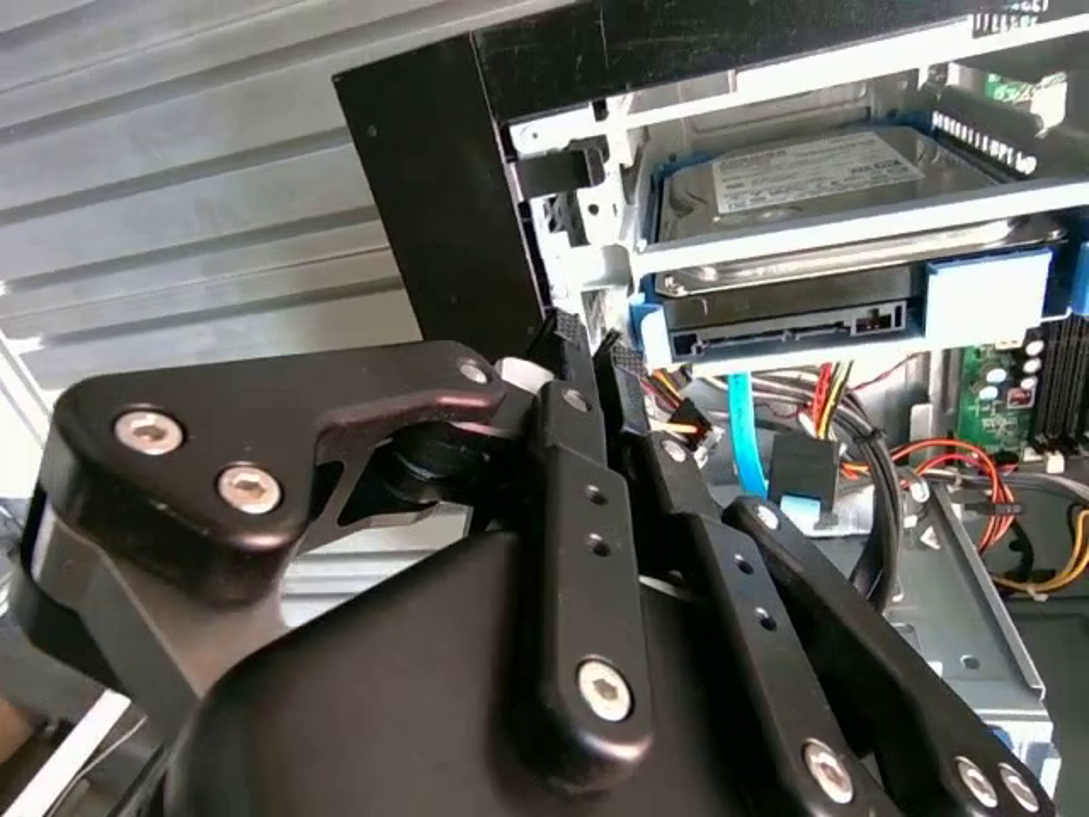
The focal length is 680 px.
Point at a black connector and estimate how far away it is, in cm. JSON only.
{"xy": [803, 460], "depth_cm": 14.6}
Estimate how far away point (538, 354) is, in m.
0.152
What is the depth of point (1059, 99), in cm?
17.2
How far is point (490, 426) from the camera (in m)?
0.111
